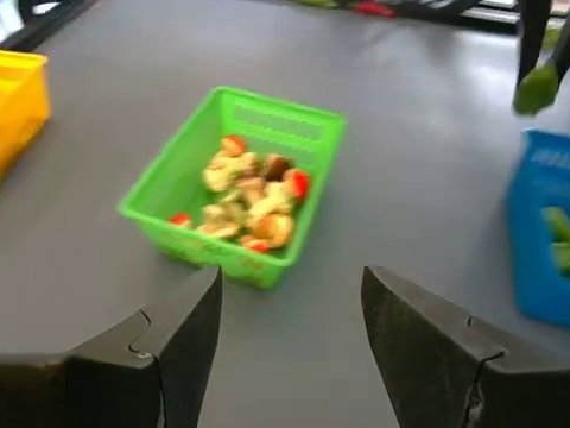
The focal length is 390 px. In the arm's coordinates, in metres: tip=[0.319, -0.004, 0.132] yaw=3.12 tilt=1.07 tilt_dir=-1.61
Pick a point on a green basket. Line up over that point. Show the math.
Green basket: pixel (235, 184)
Where the gripper would land: (267, 418)
Offset right in the picture: about -0.024 m
Offset up in the picture: about 0.163 m
Picture right, in the arm's axes = (cos(yaw), sin(yaw)) = (cos(3.12), sin(3.12)) = (-1.000, 0.022)
Picture up, in the arm's axes = (-sin(yaw), cos(yaw)) = (-0.022, -1.000)
Move = offset right * picture right + offset up * picture up = -0.024 * (-1.000, 0.022) + 0.163 * (-0.022, -1.000) = (0.020, -0.164) m
Goal = tip + move = (0.319, -0.004) + (0.020, -0.164) = (0.339, -0.168) m
Distance to move = sqrt(0.020^2 + (-0.164)^2) = 0.165 m
Lined up to begin with (within 0.02 m)? 0.165 >= 0.02, so no
